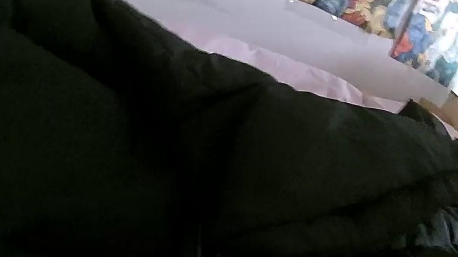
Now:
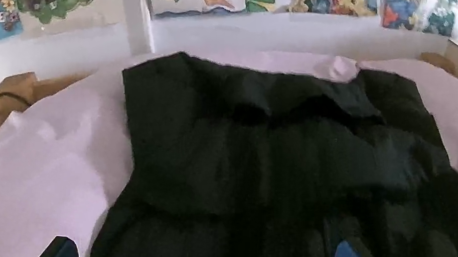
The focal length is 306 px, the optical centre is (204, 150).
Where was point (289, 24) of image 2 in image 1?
[280, 14]
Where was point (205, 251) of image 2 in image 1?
out of view
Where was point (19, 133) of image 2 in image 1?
out of view
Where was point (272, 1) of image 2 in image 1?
out of view
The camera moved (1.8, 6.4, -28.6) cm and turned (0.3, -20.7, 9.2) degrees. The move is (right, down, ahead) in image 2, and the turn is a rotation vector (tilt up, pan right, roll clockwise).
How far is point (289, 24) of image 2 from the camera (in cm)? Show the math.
In image 1: (280, 14)
Lens distortion: too large to triangulate
Estimated depth ≈ 61.4 cm
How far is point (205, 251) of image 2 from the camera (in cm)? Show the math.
In image 1: out of view, so can't triangulate
Estimated depth ≈ 28.4 cm
